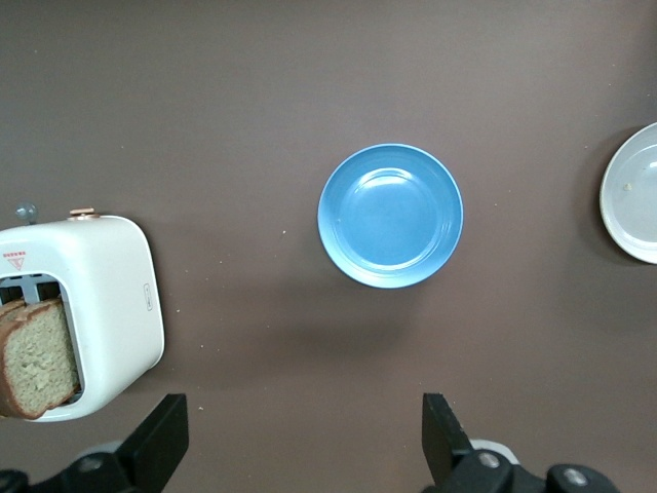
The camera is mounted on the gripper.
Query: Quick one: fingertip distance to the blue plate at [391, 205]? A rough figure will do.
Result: 0.43 metres.
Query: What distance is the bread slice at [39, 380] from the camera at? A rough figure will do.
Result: 0.40 metres.
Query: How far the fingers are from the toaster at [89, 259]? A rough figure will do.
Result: 0.38 metres.
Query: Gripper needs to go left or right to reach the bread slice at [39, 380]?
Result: Left.
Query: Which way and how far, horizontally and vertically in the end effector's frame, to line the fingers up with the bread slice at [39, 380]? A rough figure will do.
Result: 0.29 metres to the left / 0.09 metres down.
